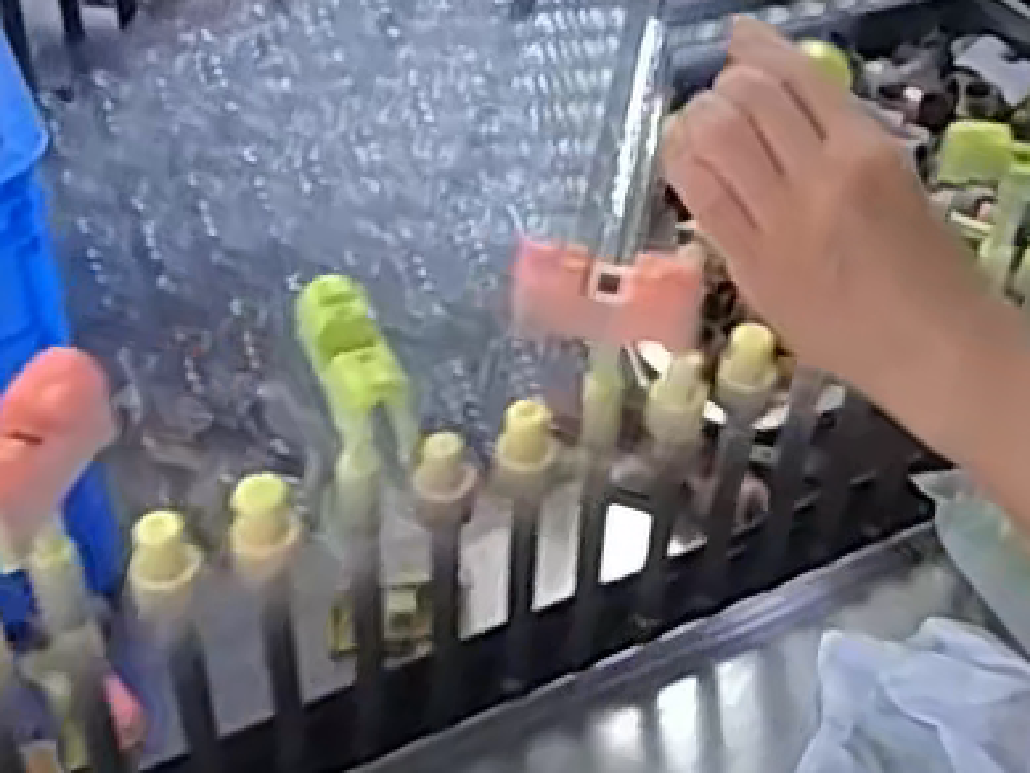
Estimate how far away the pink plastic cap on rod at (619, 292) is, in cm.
60.6
